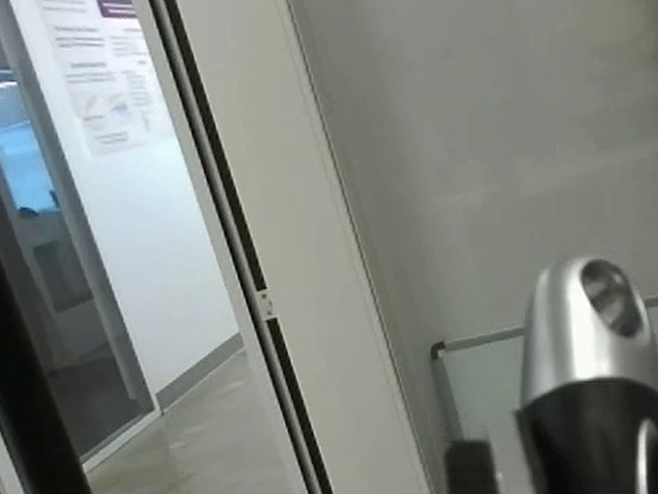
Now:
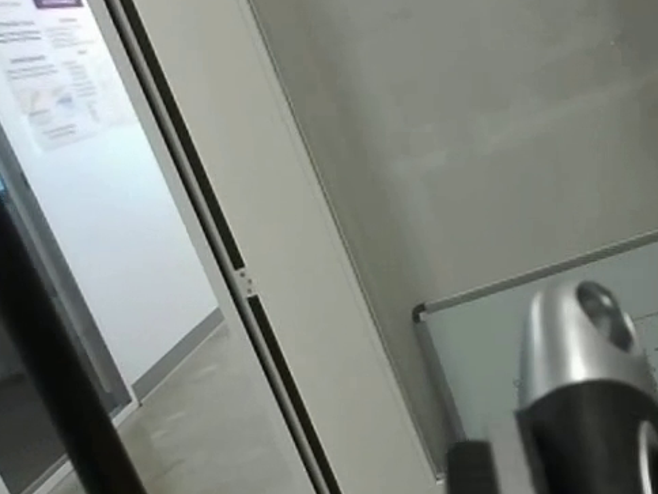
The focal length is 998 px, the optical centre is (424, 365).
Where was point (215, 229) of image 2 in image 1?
[241, 249]
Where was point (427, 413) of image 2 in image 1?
[436, 450]
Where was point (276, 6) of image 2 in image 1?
[322, 33]
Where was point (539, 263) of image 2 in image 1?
hidden
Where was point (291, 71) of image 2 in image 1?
[331, 99]
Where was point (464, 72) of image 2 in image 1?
[504, 114]
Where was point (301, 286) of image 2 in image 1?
[320, 313]
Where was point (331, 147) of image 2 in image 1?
[364, 177]
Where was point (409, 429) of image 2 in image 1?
[417, 467]
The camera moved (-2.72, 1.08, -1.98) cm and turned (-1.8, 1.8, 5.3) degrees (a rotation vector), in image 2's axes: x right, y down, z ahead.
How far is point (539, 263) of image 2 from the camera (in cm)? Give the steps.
In image 1: hidden, so can't triangulate
Estimated depth ≈ 171.8 cm
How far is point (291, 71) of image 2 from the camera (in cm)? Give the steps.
In image 1: (331, 99)
Lens distortion: small
With the camera's turn undone = (331, 99) rotated by (1.8, -1.8, -5.3) degrees = (272, 75)
Disparity in x = 272 - 291 = -19 px
Pixels from centre = 272 - 424 = -152 px
Depth = (focal length × move right - pixels from centre × move ahead) / disparity = (998 × (-2.72) - (-152) × (-1.98)) / (-19) = (-2714.56 - 300.96) / (-19) = -3015.52 / (-19) = 158.7 cm
